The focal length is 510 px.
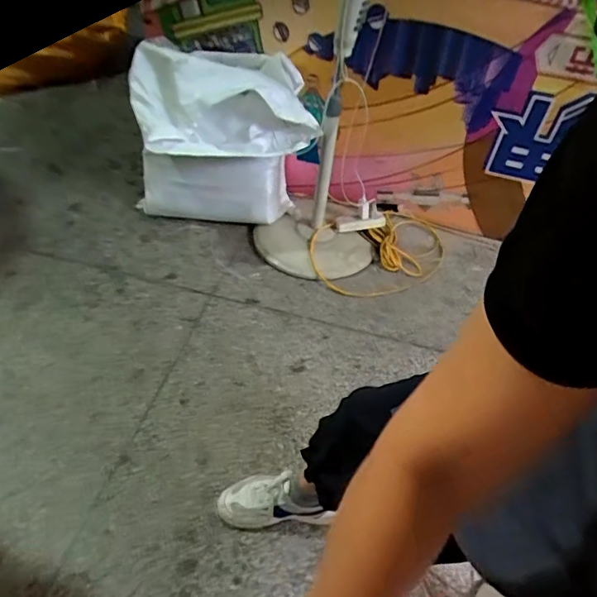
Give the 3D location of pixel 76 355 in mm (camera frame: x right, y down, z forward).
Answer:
(-523, 133, 1193)

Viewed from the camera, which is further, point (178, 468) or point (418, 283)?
point (418, 283)

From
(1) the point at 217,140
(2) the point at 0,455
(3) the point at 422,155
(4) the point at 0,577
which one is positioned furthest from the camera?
(3) the point at 422,155

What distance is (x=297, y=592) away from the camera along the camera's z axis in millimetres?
900

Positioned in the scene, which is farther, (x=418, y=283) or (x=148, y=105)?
(x=418, y=283)

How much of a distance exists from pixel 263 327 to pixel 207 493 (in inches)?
18.12

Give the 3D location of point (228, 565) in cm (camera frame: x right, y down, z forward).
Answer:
(-12.6, 48.2, 91.6)

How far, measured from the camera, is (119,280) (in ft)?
4.577

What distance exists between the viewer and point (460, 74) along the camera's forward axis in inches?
52.15

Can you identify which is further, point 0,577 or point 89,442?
point 89,442

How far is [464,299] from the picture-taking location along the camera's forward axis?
1.486 m

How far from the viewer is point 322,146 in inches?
55.59

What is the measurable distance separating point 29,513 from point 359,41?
4.111 feet

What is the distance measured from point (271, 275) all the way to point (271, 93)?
0.494m

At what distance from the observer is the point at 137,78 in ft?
4.494

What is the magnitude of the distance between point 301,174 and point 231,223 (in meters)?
0.323

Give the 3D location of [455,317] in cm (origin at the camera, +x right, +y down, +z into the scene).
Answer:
(43.8, 5.4, 141.6)

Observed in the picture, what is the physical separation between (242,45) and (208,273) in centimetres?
64.7

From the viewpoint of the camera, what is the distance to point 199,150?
1306 millimetres

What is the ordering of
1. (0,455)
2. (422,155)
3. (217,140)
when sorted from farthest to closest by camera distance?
(422,155)
(217,140)
(0,455)

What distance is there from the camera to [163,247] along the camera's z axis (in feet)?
4.943

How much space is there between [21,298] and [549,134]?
1.458 metres

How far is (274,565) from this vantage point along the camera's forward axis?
0.927m
